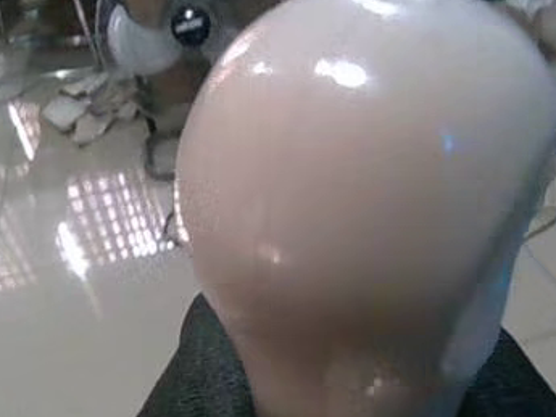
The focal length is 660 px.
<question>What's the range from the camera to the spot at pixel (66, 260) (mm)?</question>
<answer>1294</answer>
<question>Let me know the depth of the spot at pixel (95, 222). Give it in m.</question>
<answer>1.385</answer>
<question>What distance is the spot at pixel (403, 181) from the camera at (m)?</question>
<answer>0.067</answer>
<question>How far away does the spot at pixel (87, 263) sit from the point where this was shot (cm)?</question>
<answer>127.4</answer>
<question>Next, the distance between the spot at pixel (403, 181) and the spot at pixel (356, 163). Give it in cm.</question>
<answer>0.5</answer>
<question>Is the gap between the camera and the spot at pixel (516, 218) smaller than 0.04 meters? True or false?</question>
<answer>false</answer>
